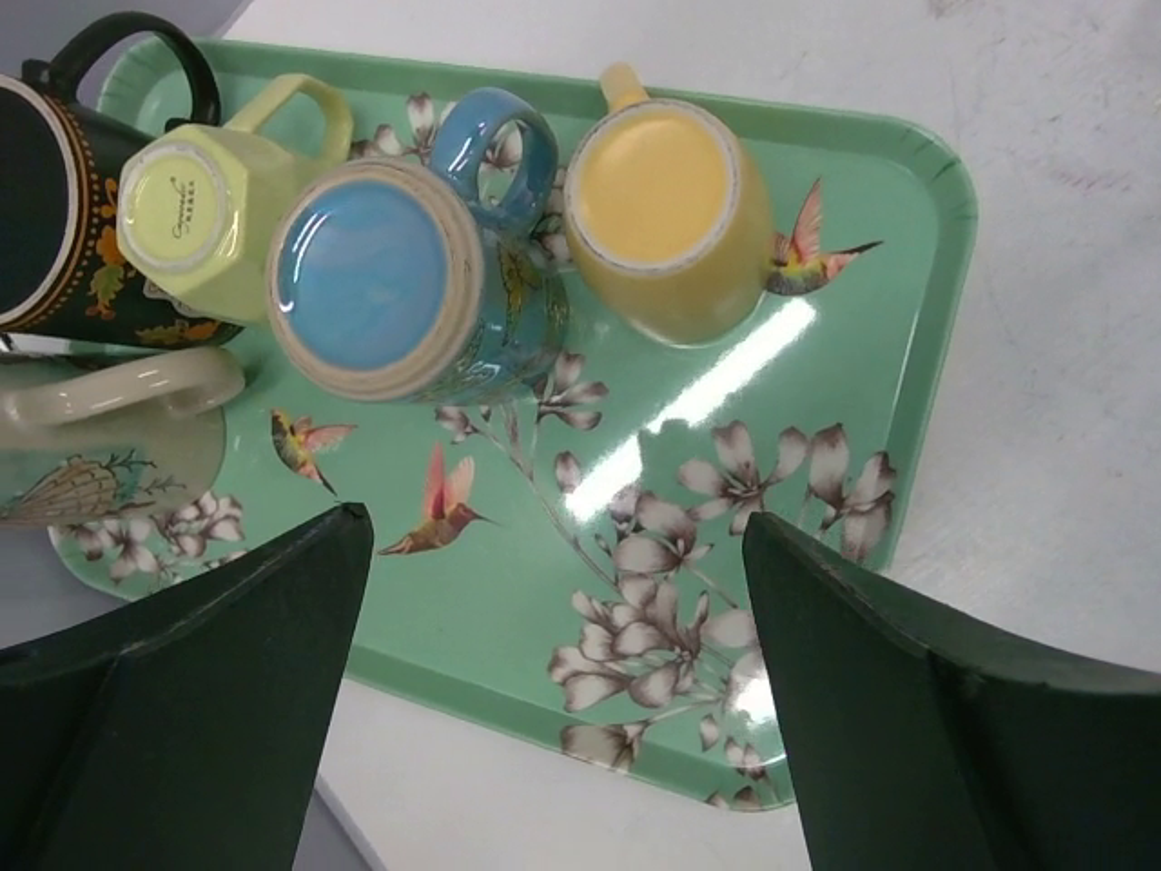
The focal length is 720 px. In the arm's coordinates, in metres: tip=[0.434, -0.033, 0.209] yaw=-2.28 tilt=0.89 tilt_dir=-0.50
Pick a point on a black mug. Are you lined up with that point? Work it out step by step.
Black mug: pixel (69, 285)
Going straight down, the gripper lands at: (674, 474)
Gap right in the picture ~ -0.227 m
Gap up in the picture ~ 0.075 m
Picture right, in the arm's axes = (cos(yaw), sin(yaw)) = (cos(-2.28), sin(-2.28)) = (-0.651, -0.759)
Picture up, in the arm's axes = (-sin(yaw), cos(yaw)) = (0.759, -0.651)
Move = gap right * picture right + gap up * picture up = -0.227 * (-0.651, -0.759) + 0.075 * (0.759, -0.651) = (0.205, 0.123) m
Target = tip + move = (0.434, -0.033) + (0.205, 0.123) = (0.639, 0.090) m
Distance to move = sqrt(0.205**2 + 0.123**2) = 0.239 m
Lined up (within 0.02 m)? 0.239 >= 0.02, so no
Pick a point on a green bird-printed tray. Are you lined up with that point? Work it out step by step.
Green bird-printed tray: pixel (577, 625)
Going straight down, the gripper lands at: (674, 474)
Gap right in the picture ~ -0.046 m
Gap up in the picture ~ -0.075 m
Picture right, in the arm's axes = (cos(yaw), sin(yaw)) = (cos(-2.28), sin(-2.28)) = (-0.651, -0.759)
Picture up, in the arm's axes = (-sin(yaw), cos(yaw)) = (0.759, -0.651)
Move = gap right * picture right + gap up * picture up = -0.046 * (-0.651, -0.759) + (-0.075) * (0.759, -0.651) = (-0.027, 0.084) m
Target = tip + move = (0.434, -0.033) + (-0.027, 0.084) = (0.407, 0.051) m
Distance to move = sqrt((-0.027)**2 + 0.084**2) = 0.088 m
Lined up (within 0.02 m)? 0.088 >= 0.02, so no
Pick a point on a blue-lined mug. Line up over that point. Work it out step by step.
Blue-lined mug: pixel (412, 291)
Going straight down, the gripper lands at: (674, 474)
Gap right in the picture ~ -0.070 m
Gap up in the picture ~ 0.065 m
Picture right, in the arm's axes = (cos(yaw), sin(yaw)) = (cos(-2.28), sin(-2.28)) = (-0.651, -0.759)
Picture up, in the arm's axes = (-sin(yaw), cos(yaw)) = (0.759, -0.651)
Move = gap right * picture right + gap up * picture up = -0.070 * (-0.651, -0.759) + 0.065 * (0.759, -0.651) = (0.095, 0.011) m
Target = tip + move = (0.434, -0.033) + (0.095, 0.011) = (0.529, -0.022) m
Distance to move = sqrt(0.095**2 + 0.011**2) = 0.096 m
Lined up to begin with (within 0.02 m)? 0.096 >= 0.02, so no
